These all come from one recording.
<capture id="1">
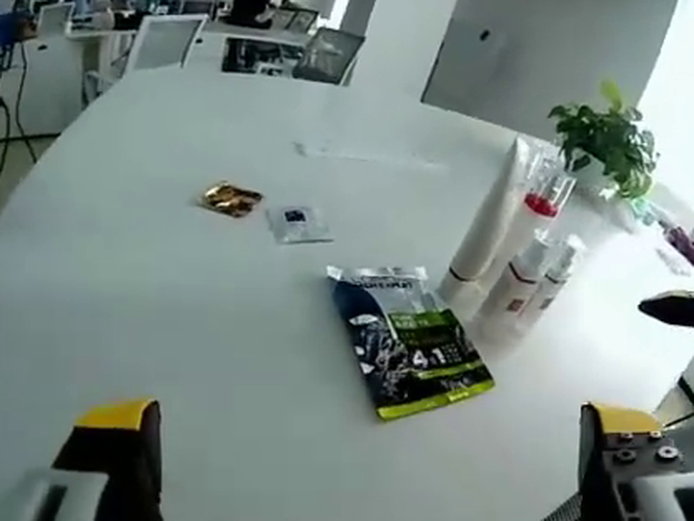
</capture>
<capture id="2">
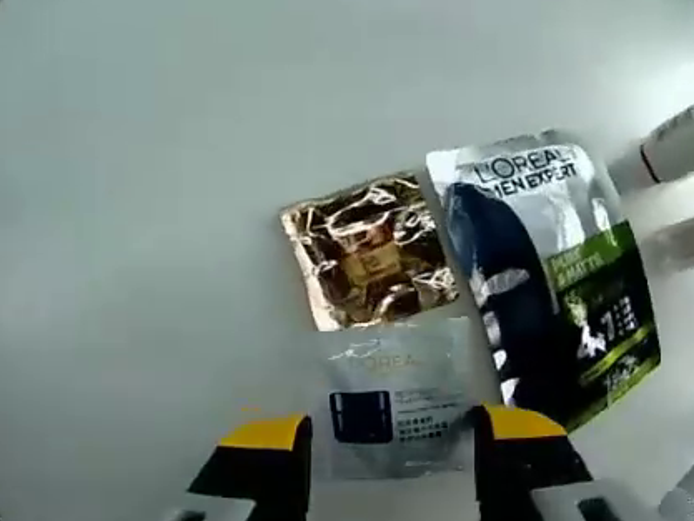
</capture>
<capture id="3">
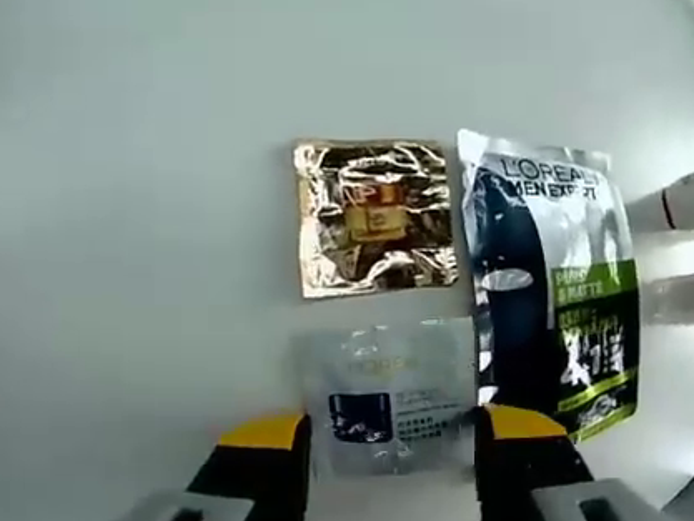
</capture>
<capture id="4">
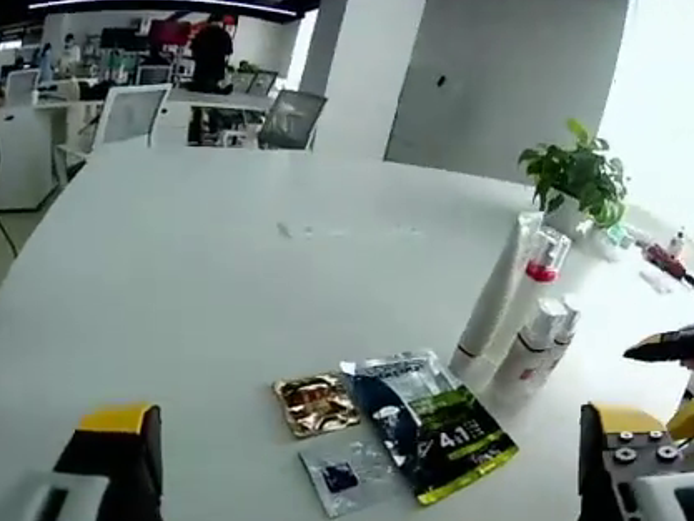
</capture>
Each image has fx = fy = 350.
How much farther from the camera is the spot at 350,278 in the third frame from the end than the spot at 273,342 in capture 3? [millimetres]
20 mm
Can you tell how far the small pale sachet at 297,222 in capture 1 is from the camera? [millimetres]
399 mm
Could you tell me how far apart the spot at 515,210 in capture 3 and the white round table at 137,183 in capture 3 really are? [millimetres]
165 mm
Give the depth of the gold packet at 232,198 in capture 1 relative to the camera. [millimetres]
405 mm
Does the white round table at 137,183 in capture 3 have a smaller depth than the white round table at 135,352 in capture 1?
Yes
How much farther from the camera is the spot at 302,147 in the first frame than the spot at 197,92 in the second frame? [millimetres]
411 mm
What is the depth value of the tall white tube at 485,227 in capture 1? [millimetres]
299 mm
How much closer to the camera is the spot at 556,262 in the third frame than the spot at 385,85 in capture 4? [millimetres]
2676 mm
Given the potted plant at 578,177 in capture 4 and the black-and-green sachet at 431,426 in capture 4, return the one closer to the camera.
The black-and-green sachet
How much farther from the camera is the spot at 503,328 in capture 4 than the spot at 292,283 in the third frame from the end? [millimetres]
200 mm
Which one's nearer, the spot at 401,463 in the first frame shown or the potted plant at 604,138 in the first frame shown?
The spot at 401,463 in the first frame shown
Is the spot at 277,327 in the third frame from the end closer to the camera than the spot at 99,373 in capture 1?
Yes
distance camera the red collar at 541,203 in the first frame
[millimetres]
304 mm
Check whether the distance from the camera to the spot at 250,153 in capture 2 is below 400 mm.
Yes
